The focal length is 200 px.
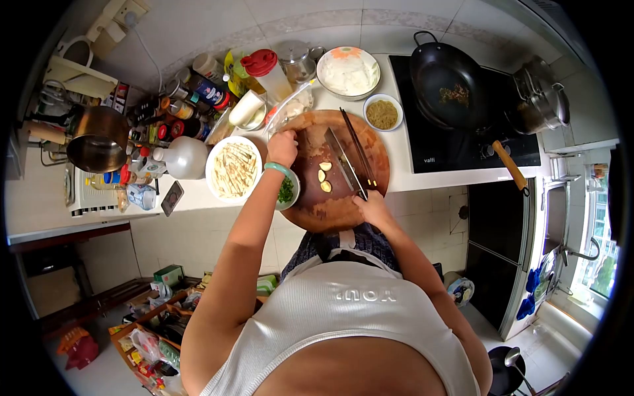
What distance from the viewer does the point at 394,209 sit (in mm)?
1430

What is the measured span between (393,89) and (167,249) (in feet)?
7.788

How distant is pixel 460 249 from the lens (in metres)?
1.340

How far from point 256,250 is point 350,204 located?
0.309 meters

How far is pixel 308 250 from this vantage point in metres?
0.494

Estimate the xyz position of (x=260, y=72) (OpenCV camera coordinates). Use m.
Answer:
(-0.139, -0.322, 0.448)

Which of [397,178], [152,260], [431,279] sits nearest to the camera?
[431,279]

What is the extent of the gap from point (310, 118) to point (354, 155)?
173 mm

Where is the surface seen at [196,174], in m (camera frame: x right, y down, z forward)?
(-0.398, -0.071, 0.600)

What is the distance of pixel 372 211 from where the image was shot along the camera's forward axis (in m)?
0.460

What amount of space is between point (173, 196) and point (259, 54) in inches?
26.34

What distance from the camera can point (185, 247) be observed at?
1.706 metres

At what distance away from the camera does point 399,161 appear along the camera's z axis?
0.624 metres

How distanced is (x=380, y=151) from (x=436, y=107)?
248 mm

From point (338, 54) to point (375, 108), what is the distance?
0.235 m

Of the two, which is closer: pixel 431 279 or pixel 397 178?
pixel 431 279

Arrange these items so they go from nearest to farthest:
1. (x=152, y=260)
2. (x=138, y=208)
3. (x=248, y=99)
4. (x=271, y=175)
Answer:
(x=271, y=175) → (x=248, y=99) → (x=138, y=208) → (x=152, y=260)

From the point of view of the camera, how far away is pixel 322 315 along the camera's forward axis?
0.215 metres

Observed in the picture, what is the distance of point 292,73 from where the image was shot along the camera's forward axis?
586 mm

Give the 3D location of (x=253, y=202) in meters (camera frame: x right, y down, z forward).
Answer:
(-0.124, 0.015, 0.405)

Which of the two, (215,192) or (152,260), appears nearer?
(215,192)

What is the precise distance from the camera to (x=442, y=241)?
1383 millimetres

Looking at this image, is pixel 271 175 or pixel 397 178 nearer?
pixel 271 175
